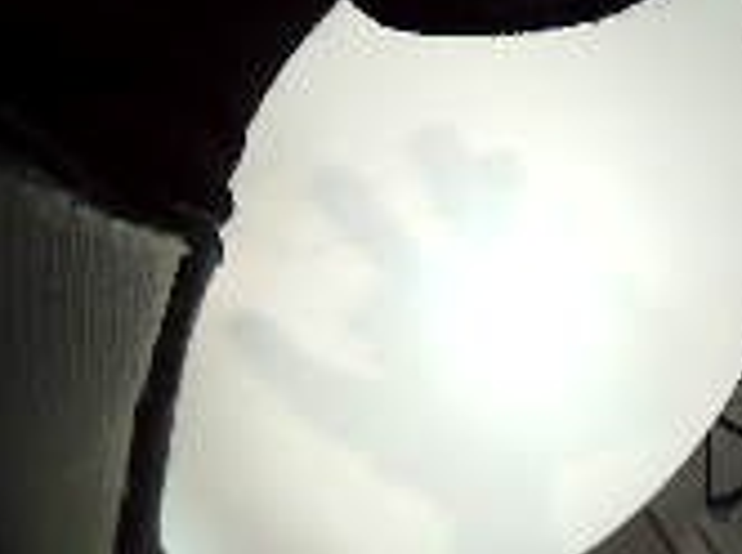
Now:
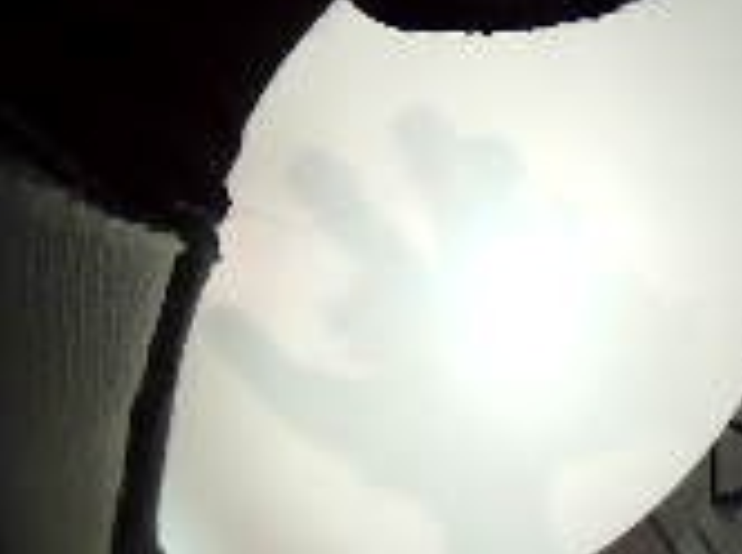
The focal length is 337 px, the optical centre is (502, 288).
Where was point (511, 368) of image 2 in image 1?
[501, 369]
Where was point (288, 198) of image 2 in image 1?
[292, 201]
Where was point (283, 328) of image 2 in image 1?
[282, 332]
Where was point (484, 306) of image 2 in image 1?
[474, 309]
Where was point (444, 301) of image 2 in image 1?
[435, 305]
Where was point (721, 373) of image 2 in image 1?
[719, 373]
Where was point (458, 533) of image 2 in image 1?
[452, 530]
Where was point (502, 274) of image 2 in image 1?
[491, 278]
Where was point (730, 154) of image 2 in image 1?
[716, 156]
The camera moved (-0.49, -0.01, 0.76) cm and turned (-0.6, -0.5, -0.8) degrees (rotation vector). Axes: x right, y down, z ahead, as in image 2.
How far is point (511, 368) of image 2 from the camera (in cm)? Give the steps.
In image 1: (501, 369)
Lens distortion: small
Without the rotation = (501, 369) rotated by (0.6, 0.5, 0.8) degrees = (503, 365)
Parallax in x = 503 - 511 = -8 px, too small to triangulate
Estimated depth ≈ 18.6 cm
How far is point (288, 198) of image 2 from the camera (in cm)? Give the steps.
In image 1: (292, 201)
Lens distortion: too large to triangulate
Estimated depth ≈ 14.4 cm
